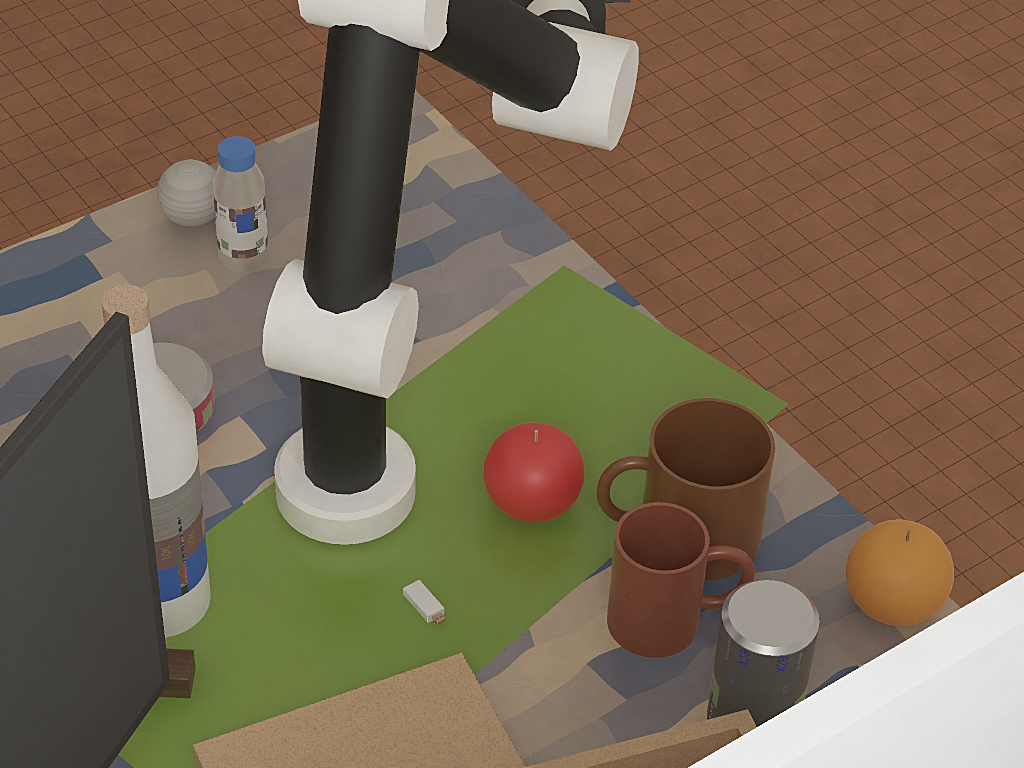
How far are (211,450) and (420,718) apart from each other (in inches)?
12.66

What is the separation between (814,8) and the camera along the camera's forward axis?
12.042 ft

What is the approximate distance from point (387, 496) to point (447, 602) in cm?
9.3

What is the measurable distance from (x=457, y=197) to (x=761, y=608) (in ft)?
1.993

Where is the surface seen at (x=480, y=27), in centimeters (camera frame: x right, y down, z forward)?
(-2.2, -24.4, 164.8)

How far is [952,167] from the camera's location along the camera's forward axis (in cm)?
341.5

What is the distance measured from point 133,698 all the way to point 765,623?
1.386ft

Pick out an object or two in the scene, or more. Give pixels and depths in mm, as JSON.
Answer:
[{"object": "plug", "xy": [424, 602], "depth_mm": 1765}]

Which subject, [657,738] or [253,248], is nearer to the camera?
[657,738]

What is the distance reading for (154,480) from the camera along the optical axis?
1627 mm

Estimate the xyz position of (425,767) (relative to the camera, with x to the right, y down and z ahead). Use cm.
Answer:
(-5.9, 26.2, 164.4)

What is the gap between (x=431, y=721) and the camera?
1.672 meters

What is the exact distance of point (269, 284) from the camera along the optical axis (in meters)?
2.012

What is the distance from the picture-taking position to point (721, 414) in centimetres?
179.8

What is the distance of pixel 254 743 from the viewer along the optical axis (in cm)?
165.4

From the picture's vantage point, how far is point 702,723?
161.4 centimetres

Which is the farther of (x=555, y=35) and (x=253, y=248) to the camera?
(x=253, y=248)

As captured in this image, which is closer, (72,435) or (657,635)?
(72,435)
